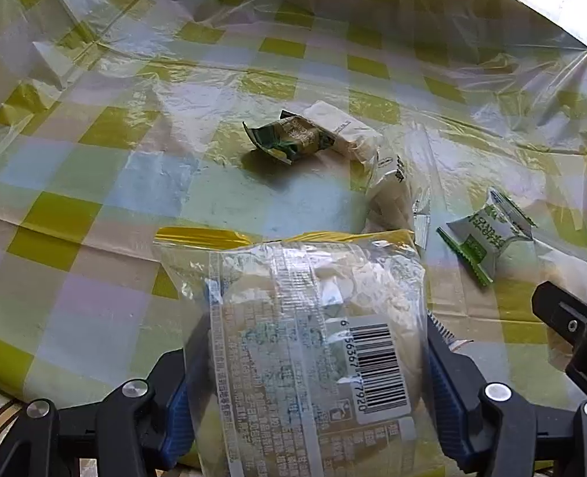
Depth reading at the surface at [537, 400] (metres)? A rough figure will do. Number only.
0.18
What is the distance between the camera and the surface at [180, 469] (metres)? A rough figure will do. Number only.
0.14
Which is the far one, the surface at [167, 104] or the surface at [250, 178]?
surface at [167, 104]
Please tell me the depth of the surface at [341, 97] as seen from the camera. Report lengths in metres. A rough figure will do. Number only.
0.35
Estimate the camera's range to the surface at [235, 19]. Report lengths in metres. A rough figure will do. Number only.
0.43
